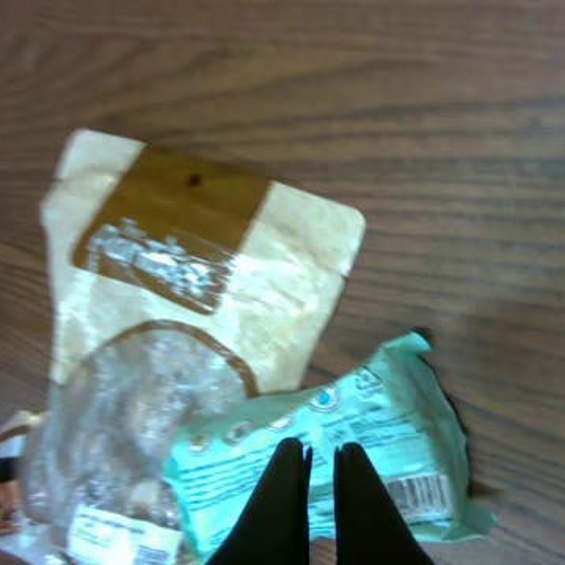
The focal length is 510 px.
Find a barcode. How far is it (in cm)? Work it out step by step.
Position in the image: (419, 493)
Opposite edges: (416, 477), (421, 516)
Apparent span = √((421 − 416)² + (516 − 477)²) = 39 px
True span ≈ 1.4 cm
Depth = focal length × true span / apparent span = 510 × 1.4 / 39 = 18.3 cm
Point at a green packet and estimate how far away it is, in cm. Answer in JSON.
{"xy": [383, 408], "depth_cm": 18.4}
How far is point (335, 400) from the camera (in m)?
0.188
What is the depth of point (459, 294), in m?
0.196
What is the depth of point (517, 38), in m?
0.184
